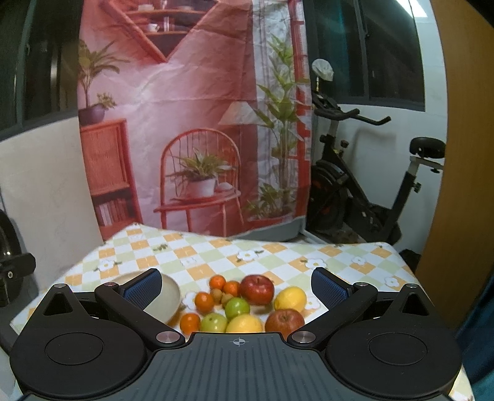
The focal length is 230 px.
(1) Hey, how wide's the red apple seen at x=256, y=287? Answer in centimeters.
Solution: 6.5cm
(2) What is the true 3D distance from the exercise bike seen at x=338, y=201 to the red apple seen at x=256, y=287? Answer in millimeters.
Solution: 1156mm
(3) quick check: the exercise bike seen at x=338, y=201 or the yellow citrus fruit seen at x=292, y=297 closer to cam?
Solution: The yellow citrus fruit
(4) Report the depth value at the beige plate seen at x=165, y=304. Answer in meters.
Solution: 0.436m
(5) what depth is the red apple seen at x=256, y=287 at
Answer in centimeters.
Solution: 41.6cm
